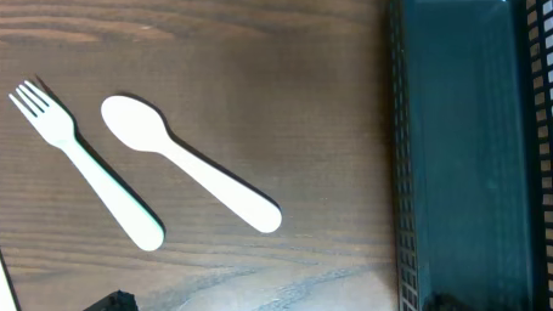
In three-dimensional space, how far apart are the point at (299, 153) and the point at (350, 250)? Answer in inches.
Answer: It comes to 3.3 in.
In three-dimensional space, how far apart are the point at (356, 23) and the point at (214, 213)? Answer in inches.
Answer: It comes to 7.4 in.
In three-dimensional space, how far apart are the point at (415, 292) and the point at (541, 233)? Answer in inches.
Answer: It comes to 4.8 in.
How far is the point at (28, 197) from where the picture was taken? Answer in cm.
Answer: The depth is 30.2 cm.
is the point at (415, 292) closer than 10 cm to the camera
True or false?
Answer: false
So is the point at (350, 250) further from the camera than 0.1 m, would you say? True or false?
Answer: true
